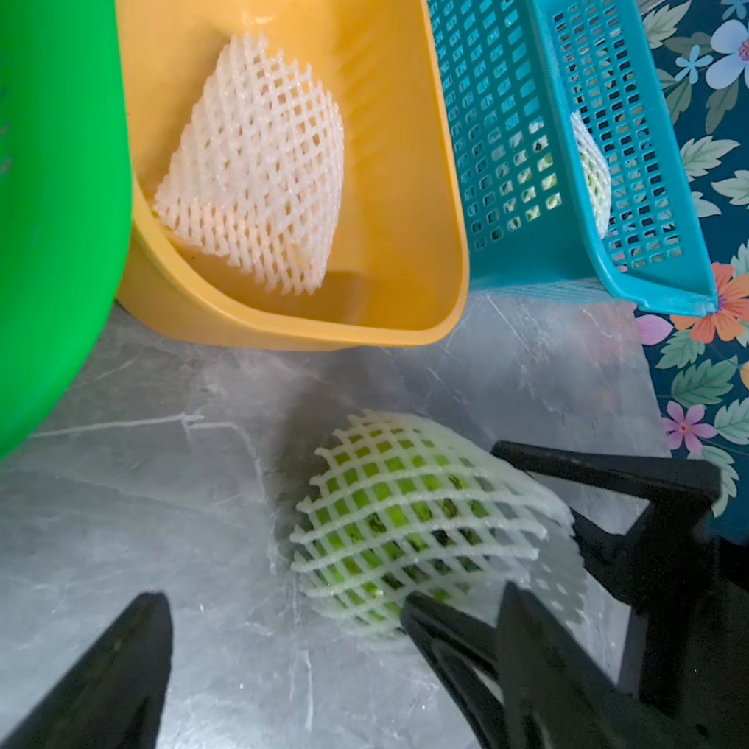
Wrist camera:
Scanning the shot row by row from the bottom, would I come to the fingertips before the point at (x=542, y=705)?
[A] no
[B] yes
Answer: [A] no
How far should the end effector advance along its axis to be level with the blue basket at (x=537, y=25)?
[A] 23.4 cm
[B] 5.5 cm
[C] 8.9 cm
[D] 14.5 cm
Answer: [A] 23.4 cm
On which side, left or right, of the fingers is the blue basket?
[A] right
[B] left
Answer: [A] right
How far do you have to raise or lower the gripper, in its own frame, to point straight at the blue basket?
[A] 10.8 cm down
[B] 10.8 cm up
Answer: [B] 10.8 cm up
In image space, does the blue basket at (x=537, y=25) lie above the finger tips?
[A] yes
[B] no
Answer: [A] yes
